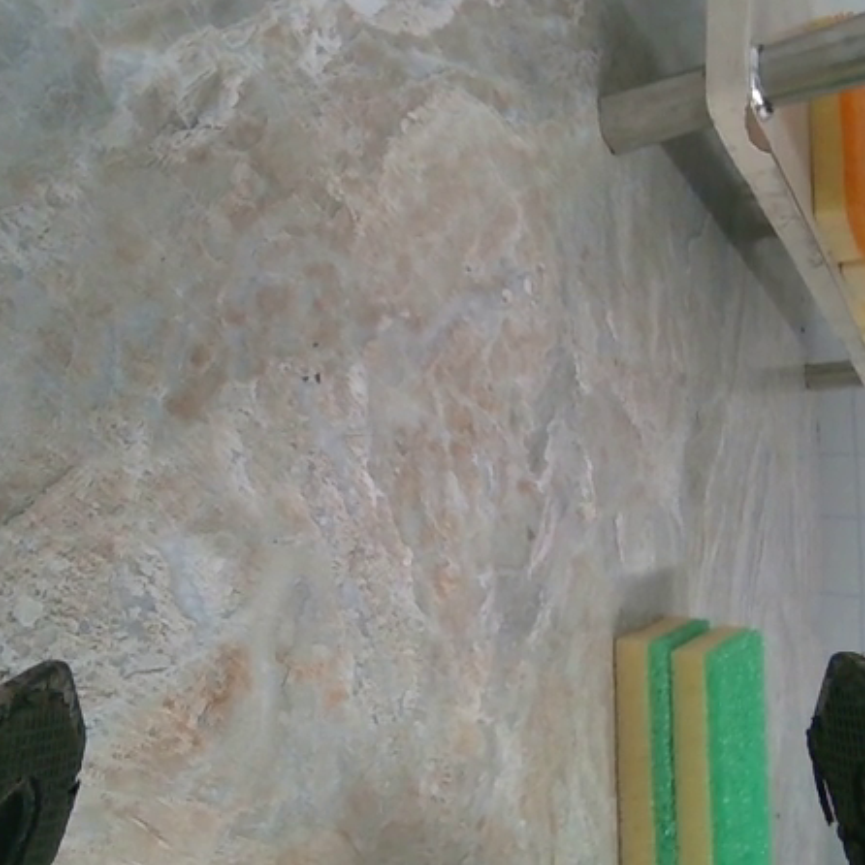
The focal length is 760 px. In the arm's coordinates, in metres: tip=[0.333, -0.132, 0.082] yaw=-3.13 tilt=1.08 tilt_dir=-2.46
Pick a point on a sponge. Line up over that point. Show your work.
Sponge: pixel (642, 656)
Where the gripper would land: (106, 645)
Offset right in the image ≈ 0.230 m
Offset up in the image ≈ -0.036 m
Image right, in the arm's axes = (cos(yaw), sin(yaw)) = (cos(-3.13), sin(-3.13)) = (-1.000, -0.012)
Image up, in the arm's axes = (-sin(yaw), cos(yaw)) = (0.012, -1.000)
Move = offset right · image right + offset up · image up = 0.230 · (-1.000, -0.012) + (-0.036) · (0.012, -1.000) = (-0.230, 0.033) m
New position = tip + move = (0.333, -0.132) + (-0.230, 0.033) = (0.103, -0.099) m
Distance to move = √((-0.230)² + 0.033²) = 0.232 m
Lined up before moving (within 0.02 m)? 0.232 ≥ 0.02, so no
